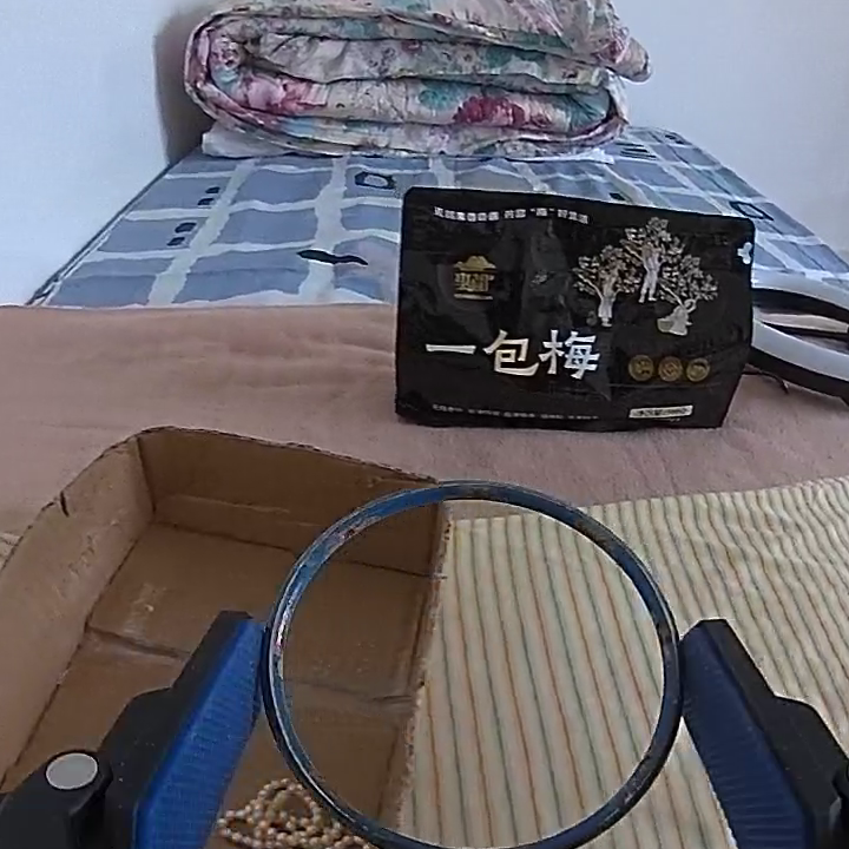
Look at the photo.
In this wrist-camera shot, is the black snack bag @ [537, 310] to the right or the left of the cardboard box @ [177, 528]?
right
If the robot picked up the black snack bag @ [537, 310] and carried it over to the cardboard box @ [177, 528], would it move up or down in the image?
down
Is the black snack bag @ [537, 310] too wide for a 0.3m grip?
no
